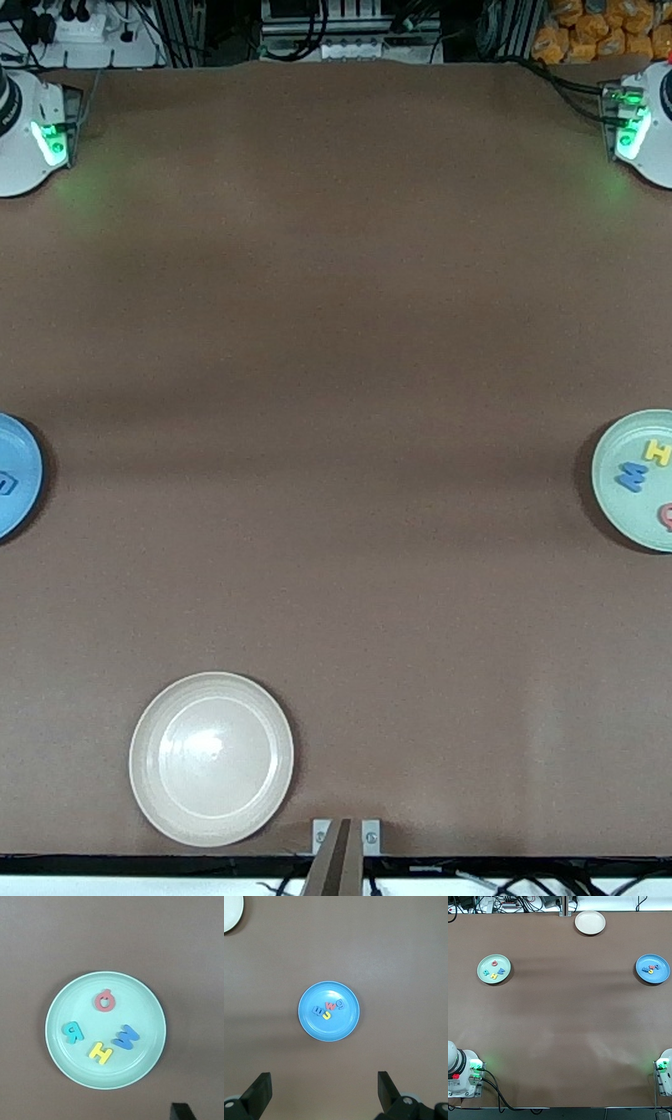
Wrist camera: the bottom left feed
Query: How wide should I open the fingers to get around the green plate at (70, 1055)?
Result: About 19.8 centimetres across.
Query: please estimate depth for the green plate at (70, 1055)
Result: The depth is 58.9 centimetres.
